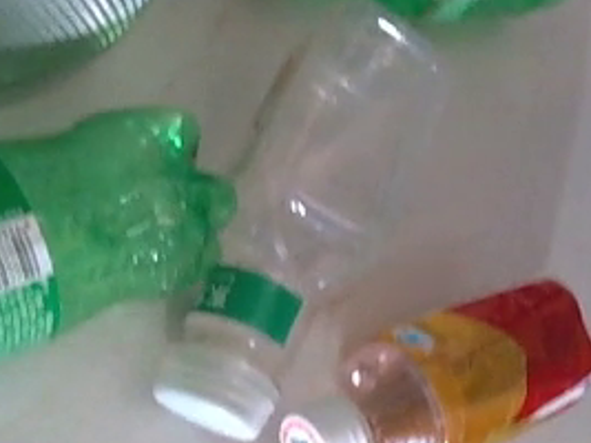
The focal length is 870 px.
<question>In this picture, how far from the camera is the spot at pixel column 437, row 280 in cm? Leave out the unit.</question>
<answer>39</answer>
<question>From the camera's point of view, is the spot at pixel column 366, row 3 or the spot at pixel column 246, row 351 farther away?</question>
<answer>spot at pixel column 366, row 3</answer>
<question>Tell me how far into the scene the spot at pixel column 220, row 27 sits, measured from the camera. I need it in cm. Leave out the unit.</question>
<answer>37</answer>
